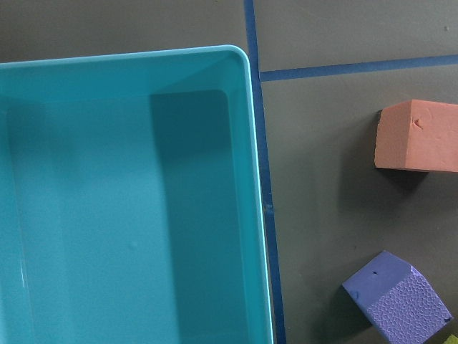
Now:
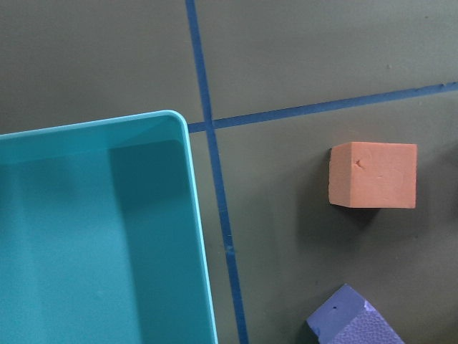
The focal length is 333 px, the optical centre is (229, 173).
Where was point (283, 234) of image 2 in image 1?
[324, 196]
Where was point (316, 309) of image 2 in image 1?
[352, 274]
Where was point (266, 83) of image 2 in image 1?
[318, 37]
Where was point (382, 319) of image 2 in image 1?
[427, 285]
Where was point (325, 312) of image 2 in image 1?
[363, 277]
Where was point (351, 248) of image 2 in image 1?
[393, 215]
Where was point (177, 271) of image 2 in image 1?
[213, 227]
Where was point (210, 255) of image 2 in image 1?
hidden
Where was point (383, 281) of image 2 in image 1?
[422, 250]
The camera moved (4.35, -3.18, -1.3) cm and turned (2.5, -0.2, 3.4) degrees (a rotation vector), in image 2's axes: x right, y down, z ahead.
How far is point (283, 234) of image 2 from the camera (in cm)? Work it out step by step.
Match in image 1: (324, 196)
Lens distortion: small
With the camera's turn undone = (324, 196) rotated by (-2.5, 0.2, -3.4) degrees = (327, 205)
Disparity in x = 327 - 283 = 44 px
Pixels from centre = 327 - 229 = 98 px
Depth = (focal length * move right - pixels from centre * move ahead) / disparity = (333 * 4.35 - 98 * (-1.3)) / 44 = (1448.55 - (-127.4)) / 44 = 1575.95 / 44 = 35.8 cm
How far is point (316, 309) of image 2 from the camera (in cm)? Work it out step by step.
Match in image 1: (352, 274)
Lens distortion: small
With the camera's turn undone = (352, 274) rotated by (-2.5, 0.2, -3.4) degrees = (361, 283)
Disparity in x = 361 - 316 = 45 px
Pixels from centre = 361 - 229 = 132 px
Depth = (focal length * move right - pixels from centre * move ahead) / disparity = (333 * 4.35 - 132 * (-1.3)) / 45 = (1448.55 - (-171.6)) / 45 = 1620.15 / 45 = 36.0 cm
